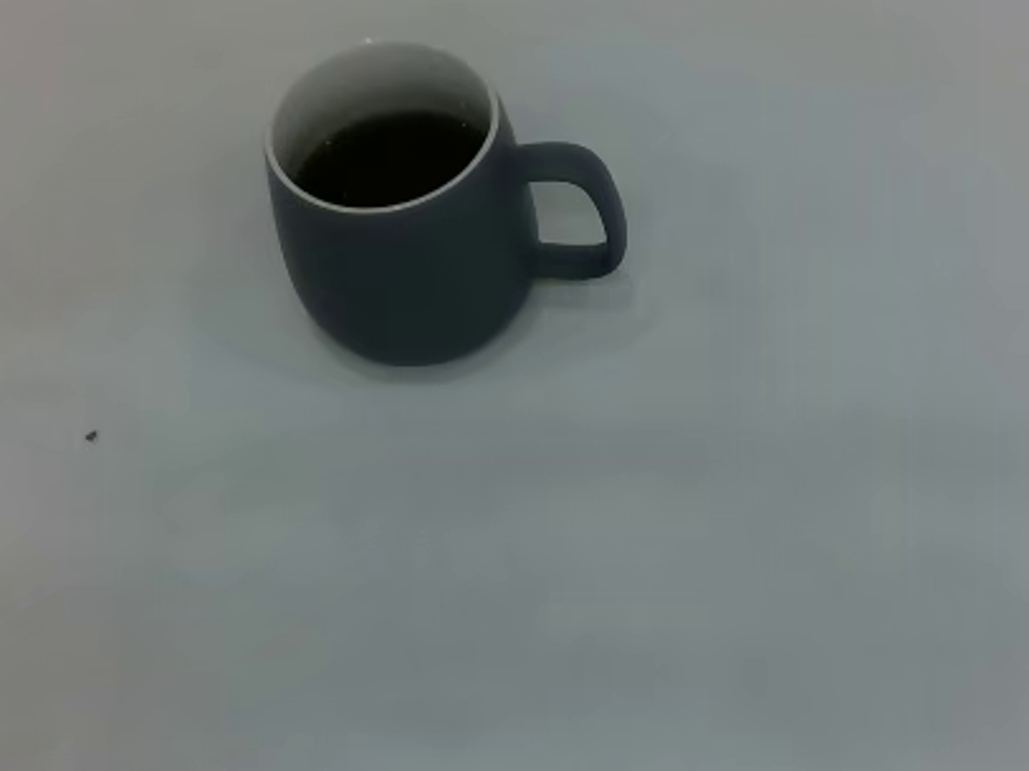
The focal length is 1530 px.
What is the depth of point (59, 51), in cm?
67.1
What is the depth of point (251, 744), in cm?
51.0
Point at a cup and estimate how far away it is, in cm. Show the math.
Location: (415, 279)
Edge pixels: (347, 50), (507, 325)
Span in pixels = √((507 - 347)² + (325 - 50)²) = 318 px
True span ≈ 11.7 cm
Depth = focal length × true span / span in pixels = 1530 × 11.7 / 318 = 56.3 cm
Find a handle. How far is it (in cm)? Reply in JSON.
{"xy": [544, 163], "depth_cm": 55.8}
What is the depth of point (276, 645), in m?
0.527
